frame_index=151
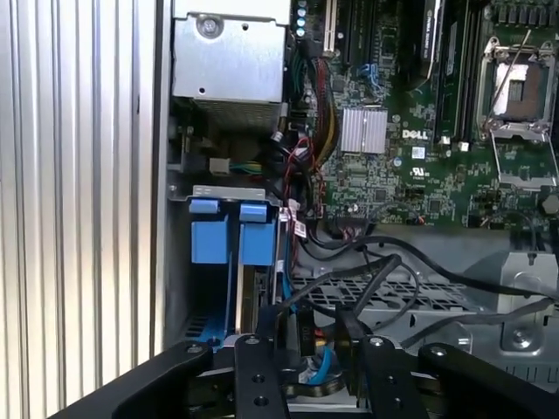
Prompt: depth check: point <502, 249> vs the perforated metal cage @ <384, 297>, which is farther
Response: point <502, 249>

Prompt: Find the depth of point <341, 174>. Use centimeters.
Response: 34.7 cm

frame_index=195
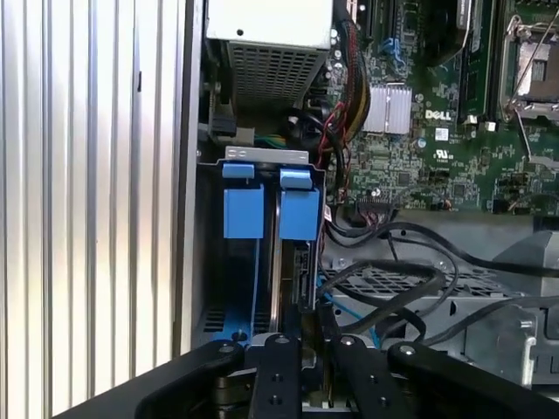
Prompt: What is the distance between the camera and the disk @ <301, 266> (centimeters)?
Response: 19.2 cm

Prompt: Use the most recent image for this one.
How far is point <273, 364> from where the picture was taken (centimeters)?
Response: 9.2 cm

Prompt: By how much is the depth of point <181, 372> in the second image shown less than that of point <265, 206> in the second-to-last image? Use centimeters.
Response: 12.6 cm

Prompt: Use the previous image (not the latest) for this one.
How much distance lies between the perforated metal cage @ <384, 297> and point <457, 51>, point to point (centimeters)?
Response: 24.0 cm

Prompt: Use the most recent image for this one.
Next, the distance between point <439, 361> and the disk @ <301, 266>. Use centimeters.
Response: 10.5 cm

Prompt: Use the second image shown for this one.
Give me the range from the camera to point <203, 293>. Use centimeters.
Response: 24.7 cm

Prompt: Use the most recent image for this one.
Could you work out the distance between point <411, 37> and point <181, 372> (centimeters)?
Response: 34.4 cm

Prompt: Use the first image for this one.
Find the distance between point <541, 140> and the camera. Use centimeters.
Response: 34.5 cm

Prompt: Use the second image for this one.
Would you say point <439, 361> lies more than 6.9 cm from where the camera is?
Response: yes

